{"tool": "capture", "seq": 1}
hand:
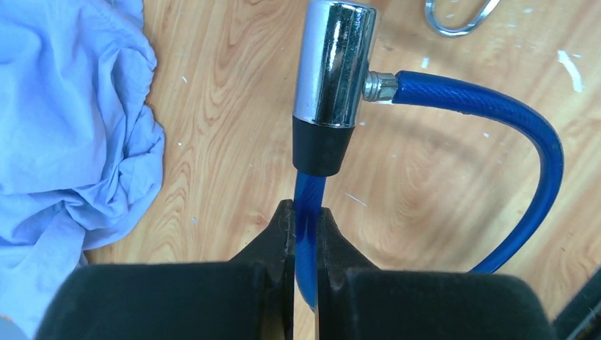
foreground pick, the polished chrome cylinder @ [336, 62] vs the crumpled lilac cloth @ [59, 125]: the polished chrome cylinder
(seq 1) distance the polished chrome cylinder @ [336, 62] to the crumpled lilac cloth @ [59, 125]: 0.273 m
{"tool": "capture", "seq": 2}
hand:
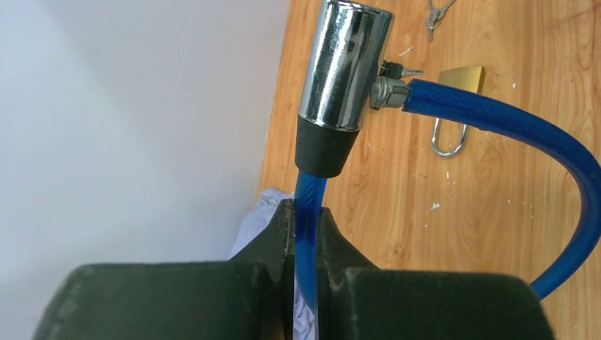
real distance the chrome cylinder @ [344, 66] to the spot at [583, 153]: 0.120 m
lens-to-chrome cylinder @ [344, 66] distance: 0.099 m
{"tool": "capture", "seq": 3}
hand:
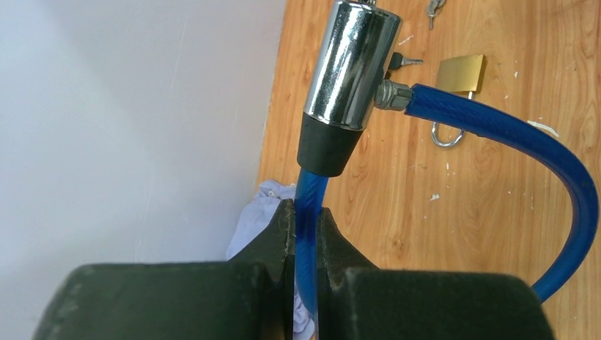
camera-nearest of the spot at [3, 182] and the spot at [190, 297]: the spot at [190, 297]
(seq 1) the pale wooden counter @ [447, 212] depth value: 0.282 m
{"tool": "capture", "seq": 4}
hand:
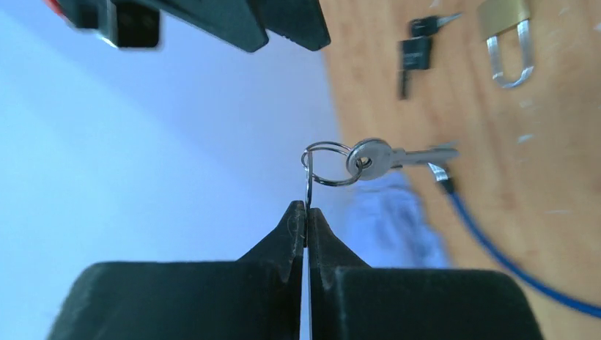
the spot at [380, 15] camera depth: 0.608 m
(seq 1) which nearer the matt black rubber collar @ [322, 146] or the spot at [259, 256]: the spot at [259, 256]
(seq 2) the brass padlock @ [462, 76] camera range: 0.393 m
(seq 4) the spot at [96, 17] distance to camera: 0.224 m
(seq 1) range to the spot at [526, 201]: 0.264 m
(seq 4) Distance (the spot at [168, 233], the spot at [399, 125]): 0.523 m
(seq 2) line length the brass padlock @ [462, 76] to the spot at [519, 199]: 0.166 m
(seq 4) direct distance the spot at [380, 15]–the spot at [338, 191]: 0.419 m
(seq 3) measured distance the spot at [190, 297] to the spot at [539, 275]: 0.366 m
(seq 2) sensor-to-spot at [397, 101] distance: 0.113 m
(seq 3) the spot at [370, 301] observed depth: 0.033 m
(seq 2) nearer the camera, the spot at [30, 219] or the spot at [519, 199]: the spot at [519, 199]
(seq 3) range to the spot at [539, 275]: 0.294 m
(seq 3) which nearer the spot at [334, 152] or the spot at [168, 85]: the spot at [334, 152]
